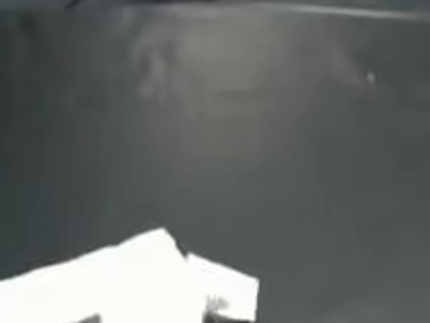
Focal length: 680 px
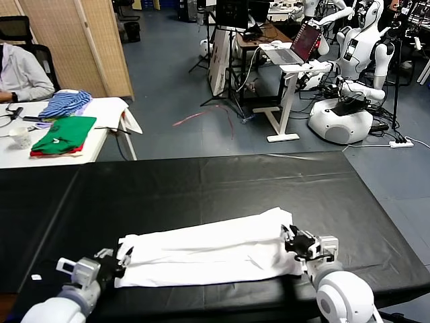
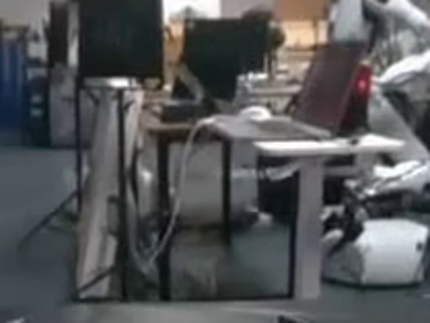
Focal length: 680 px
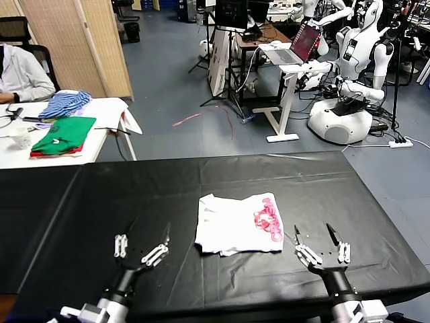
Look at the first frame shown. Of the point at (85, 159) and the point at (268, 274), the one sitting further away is the point at (85, 159).
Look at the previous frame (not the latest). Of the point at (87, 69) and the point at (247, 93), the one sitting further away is the point at (247, 93).
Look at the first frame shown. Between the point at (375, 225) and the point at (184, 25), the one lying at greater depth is the point at (184, 25).
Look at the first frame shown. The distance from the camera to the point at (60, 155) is 39.8 centimeters.
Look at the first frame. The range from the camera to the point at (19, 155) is 39.7 centimeters.
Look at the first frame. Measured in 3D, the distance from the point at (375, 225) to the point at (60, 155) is 18.2 centimeters.
